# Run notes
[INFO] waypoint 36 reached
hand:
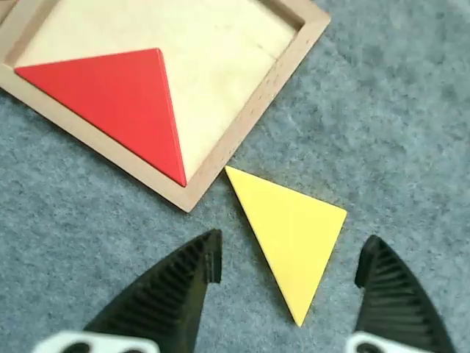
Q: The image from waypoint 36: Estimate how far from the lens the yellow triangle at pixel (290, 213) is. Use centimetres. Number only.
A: 16.8
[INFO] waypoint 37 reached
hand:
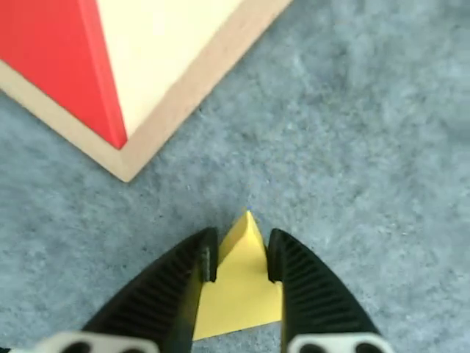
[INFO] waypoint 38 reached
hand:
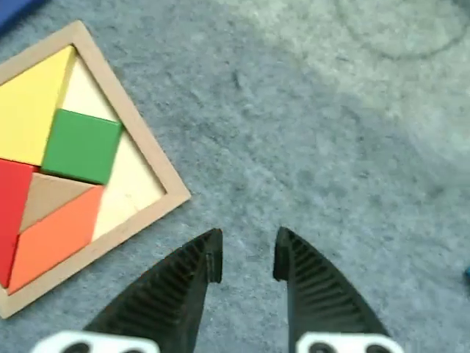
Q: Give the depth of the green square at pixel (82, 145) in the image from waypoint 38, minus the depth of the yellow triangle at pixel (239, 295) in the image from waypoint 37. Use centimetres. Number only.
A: 6.2
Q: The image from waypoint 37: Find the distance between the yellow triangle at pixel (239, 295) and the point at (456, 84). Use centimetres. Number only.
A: 10.2
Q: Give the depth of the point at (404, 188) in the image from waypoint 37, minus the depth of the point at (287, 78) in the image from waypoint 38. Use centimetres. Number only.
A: -8.6
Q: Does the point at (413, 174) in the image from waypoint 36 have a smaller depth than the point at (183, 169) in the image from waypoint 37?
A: No.
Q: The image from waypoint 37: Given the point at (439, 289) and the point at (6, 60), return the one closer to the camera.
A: point at (6, 60)
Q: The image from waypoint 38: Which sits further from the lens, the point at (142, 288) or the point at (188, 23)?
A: point at (188, 23)
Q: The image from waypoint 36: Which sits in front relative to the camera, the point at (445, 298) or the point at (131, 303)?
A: point at (131, 303)
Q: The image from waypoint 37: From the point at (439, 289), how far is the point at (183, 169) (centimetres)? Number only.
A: 11.9
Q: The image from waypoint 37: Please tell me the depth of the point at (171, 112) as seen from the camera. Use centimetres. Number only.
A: 10.7
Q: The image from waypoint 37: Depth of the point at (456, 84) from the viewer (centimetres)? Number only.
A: 10.3
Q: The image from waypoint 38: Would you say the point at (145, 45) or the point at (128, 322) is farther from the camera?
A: point at (145, 45)
